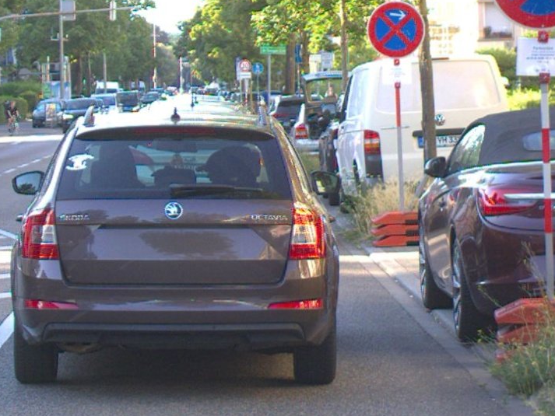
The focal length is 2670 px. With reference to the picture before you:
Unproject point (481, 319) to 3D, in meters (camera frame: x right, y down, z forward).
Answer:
(1.27, 0.69, 16.64)

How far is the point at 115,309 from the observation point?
13.2m

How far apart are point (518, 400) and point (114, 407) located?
2136 mm

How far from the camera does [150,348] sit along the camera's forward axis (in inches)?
522

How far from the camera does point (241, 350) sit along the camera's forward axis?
1330 cm

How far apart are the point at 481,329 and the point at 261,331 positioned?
369 cm

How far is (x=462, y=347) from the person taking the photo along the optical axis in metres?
16.8

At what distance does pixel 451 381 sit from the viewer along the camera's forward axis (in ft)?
48.5

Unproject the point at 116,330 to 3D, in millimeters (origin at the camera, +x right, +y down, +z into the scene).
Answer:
(-788, 595, 13073)

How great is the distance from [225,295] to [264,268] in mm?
234

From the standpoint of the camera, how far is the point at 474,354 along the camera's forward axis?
1635cm

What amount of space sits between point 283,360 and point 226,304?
97cm

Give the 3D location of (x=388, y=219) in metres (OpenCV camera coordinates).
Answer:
(1.19, 0.13, 28.61)

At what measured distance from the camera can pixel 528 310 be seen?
15.4 metres

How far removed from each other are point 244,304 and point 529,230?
10.3 ft

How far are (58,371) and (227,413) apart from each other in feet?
3.62

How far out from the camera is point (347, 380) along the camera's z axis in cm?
1400

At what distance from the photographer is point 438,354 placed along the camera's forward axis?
644 inches
